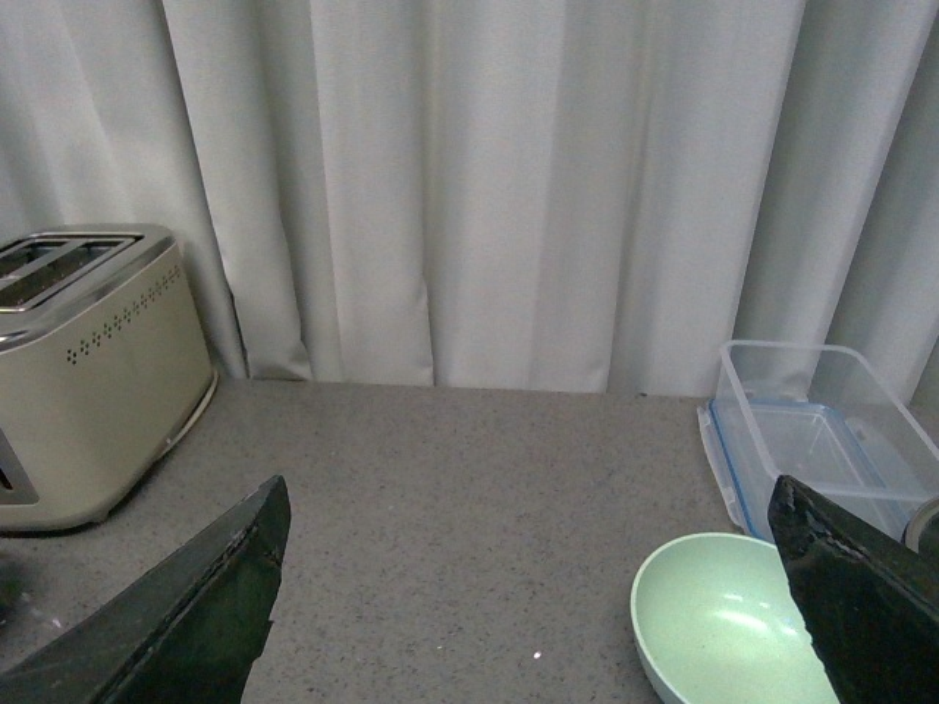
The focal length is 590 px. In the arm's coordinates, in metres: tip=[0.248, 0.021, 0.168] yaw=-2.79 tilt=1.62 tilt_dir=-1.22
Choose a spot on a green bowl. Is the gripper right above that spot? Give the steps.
Green bowl: at (722, 638)
Where the gripper would land: below the image
Offset right in the image ≈ 0.149 m
Offset up in the image ≈ 0.175 m
Image right, in the arm's axes = (cos(yaw), sin(yaw)) = (cos(-2.79), sin(-2.79)) = (-0.939, -0.344)
Image up, in the arm's axes = (-sin(yaw), cos(yaw)) = (0.344, -0.939)
Move = offset right × image right + offset up × image up = 0.149 × (-0.939, -0.344) + 0.175 × (0.344, -0.939) = (-0.080, -0.216) m
New position = tip + move = (0.248, 0.021) + (-0.080, -0.216) = (0.168, -0.195) m
Distance to move = √((-0.080)² + (-0.216)²) = 0.230 m
Lined up (within 0.02 m)? 0.230 ≥ 0.02, so no
